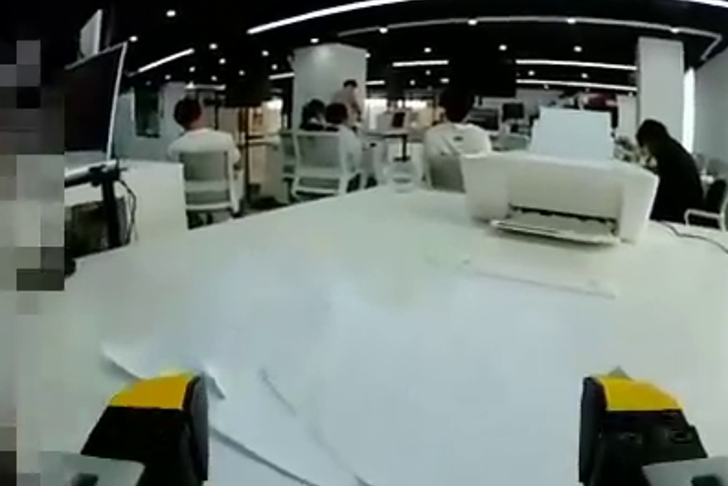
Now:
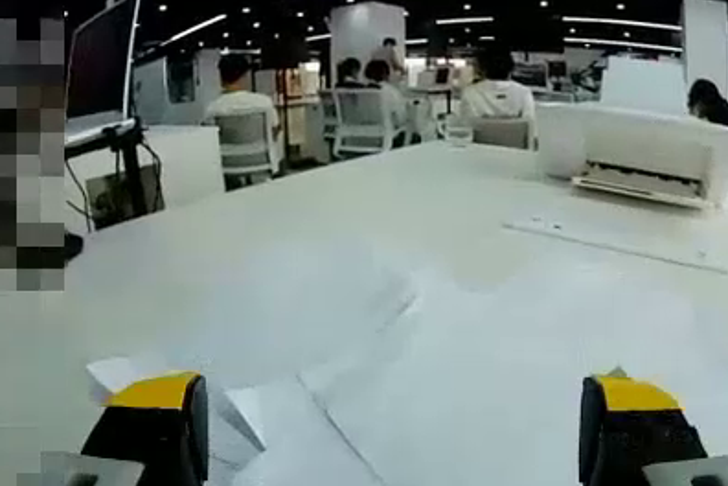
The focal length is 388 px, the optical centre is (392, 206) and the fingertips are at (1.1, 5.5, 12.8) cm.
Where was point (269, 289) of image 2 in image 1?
[233, 308]
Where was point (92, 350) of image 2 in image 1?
[90, 359]
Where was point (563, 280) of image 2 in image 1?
[483, 309]
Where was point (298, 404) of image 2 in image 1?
[269, 408]
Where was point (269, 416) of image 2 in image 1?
[243, 422]
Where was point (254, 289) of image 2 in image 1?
[221, 308]
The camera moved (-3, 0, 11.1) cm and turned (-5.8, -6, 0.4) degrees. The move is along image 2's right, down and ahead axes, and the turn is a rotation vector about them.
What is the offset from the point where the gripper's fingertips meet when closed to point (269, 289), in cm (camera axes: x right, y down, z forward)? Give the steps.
Match in image 1: (233, 308)
Lens distortion: too large to triangulate
Depth ≈ 31.7 cm
Right of the camera ≈ -10.7 cm
Down from the camera ≈ 7.2 cm
From the fingertips = (right, down, depth) - fingertips = (-10.7, 7.2, 31.7) - (1.1, 5.5, 12.8) = (-11.8, 1.7, 18.9) cm
Between the fingers? no
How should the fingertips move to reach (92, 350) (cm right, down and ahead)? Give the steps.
Match in image 1: (90, 359)
Lens distortion: too large to triangulate
Depth ≈ 20.8 cm
Right of the camera ≈ -22.2 cm
Down from the camera ≈ 10.7 cm
From the fingertips = (right, down, depth) - fingertips = (-22.2, 10.7, 20.8) - (1.1, 5.5, 12.8) = (-23.3, 5.2, 8.0) cm
Between the fingers? no
